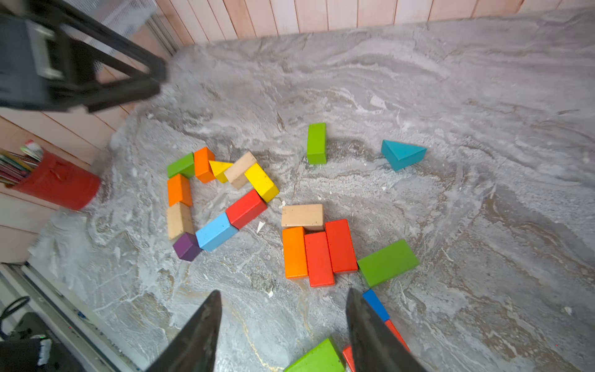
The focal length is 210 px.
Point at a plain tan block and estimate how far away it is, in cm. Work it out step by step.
Pixel: (306, 216)
Edge pixels: (281, 217), (323, 217)
Size in the image = 323 - 281 = 42 px
Physical size ≈ 6.0 cm
Distance from the camera = focal length * physical size / size in the image = 210 * 6.0 / 42 = 30.0 cm
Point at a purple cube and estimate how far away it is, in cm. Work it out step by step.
Pixel: (187, 248)
Edge pixels: (179, 238), (196, 256)
Size in the image = sqrt((196 - 179)^2 + (256 - 238)^2) = 25 px
Physical size ≈ 3.9 cm
Distance from the camera = focal length * physical size / size in the image = 210 * 3.9 / 25 = 32.8 cm
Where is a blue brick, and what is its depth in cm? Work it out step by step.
Pixel: (218, 231)
Edge pixels: (199, 245), (229, 222)
Size in the image = sqrt((229 - 199)^2 + (245 - 222)^2) = 38 px
Physical size ≈ 5.7 cm
Distance from the camera = focal length * physical size / size in the image = 210 * 5.7 / 38 = 31.5 cm
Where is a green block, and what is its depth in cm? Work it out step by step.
Pixel: (393, 260)
Edge pixels: (362, 275), (412, 251)
Size in the image = sqrt((412 - 362)^2 + (275 - 251)^2) = 55 px
Physical size ≈ 6.2 cm
Distance from the camera = focal length * physical size / size in the image = 210 * 6.2 / 55 = 23.7 cm
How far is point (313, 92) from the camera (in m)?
0.443
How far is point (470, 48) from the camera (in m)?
0.376
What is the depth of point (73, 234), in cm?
46.5
